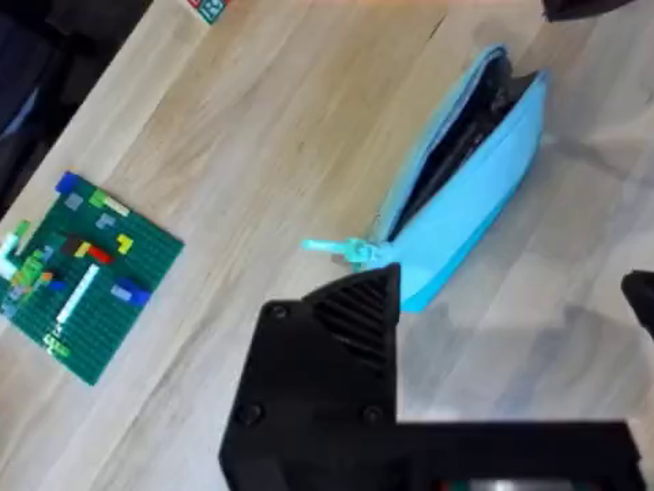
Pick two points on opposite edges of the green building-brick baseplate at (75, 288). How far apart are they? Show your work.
Actual span: about 15.9 cm
Opposite edges: (38, 342), (129, 210)
Span in pixels = sqrt((129 - 38)^2 + (342 - 210)^2) = 160 px
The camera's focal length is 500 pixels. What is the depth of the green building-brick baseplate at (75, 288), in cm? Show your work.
Depth = focal length * actual span / span in pixels = 500 * 15.9 / 160 = 49.7 cm
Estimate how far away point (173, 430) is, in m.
0.456
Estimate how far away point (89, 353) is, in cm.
48.5
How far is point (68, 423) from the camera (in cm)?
47.7
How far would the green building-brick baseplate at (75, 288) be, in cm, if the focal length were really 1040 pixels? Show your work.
Depth = focal length * actual span / span in pixels = 1040 * 15.9 / 160 = 103.3 cm
